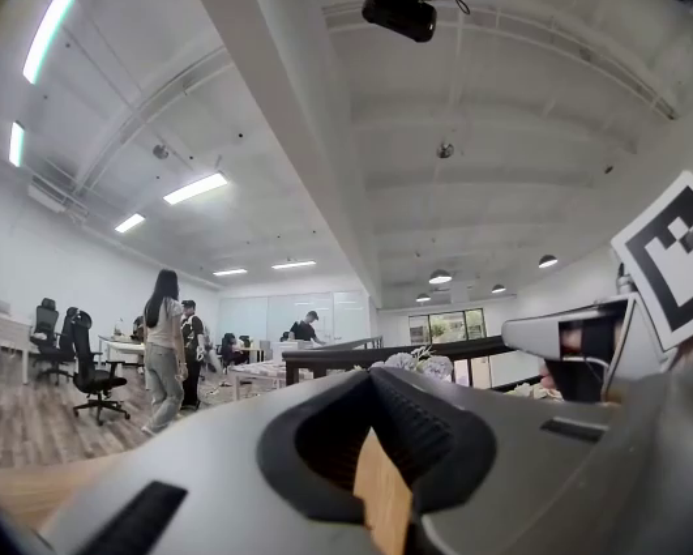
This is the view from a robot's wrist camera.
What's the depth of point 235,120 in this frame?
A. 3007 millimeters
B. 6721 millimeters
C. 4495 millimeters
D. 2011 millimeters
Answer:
D. 2011 millimeters
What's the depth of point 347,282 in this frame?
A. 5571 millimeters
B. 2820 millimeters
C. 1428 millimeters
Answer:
A. 5571 millimeters
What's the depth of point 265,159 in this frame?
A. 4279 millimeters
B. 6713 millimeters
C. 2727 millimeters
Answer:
C. 2727 millimeters
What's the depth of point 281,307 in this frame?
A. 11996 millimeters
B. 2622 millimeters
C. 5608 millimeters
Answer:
C. 5608 millimeters
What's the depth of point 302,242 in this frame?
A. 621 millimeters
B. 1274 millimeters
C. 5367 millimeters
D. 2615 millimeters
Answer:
C. 5367 millimeters
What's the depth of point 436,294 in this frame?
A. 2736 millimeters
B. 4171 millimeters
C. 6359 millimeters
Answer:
C. 6359 millimeters
